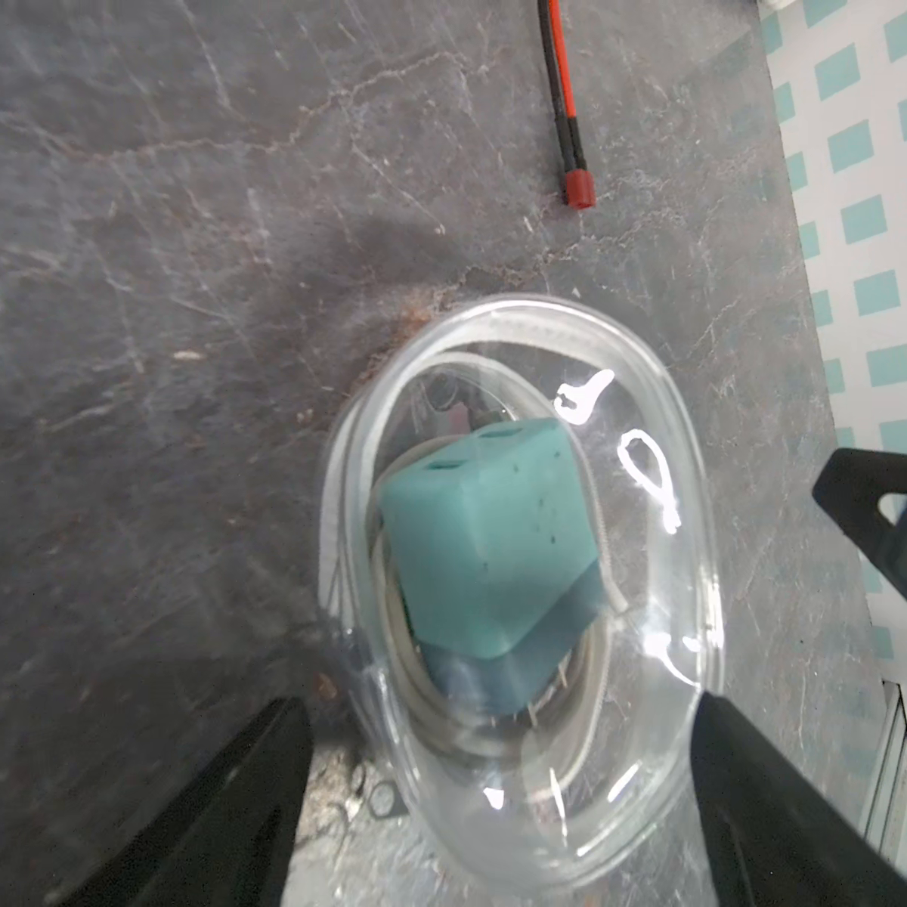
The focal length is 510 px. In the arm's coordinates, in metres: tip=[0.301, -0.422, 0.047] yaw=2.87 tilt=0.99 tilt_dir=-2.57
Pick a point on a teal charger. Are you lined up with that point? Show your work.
Teal charger: pixel (485, 535)
Going straight down, the gripper lands at: (394, 694)
Error right in the image ≈ -0.008 m (as if seen from straight overhead; perspective puts the point's pixel right of the landing spot)
Error up in the image ≈ 0.033 m
Image right, in the arm's axes = (cos(yaw), sin(yaw)) = (cos(2.87), sin(2.87)) = (-0.963, 0.268)
Image up, in the arm's axes = (-sin(yaw), cos(yaw)) = (-0.268, -0.963)
Move = error right · image right + error up · image up = -0.008 · (-0.963, 0.268) + 0.033 · (-0.268, -0.963) = (-0.001, -0.034) m
Goal = tip + move = (0.301, -0.422) + (-0.001, -0.034) = (0.300, -0.456) m
Distance to move = √((-0.001)² + (-0.034)²) = 0.034 m
Lined up (within 0.02 m)? 0.034 ≥ 0.02, so no
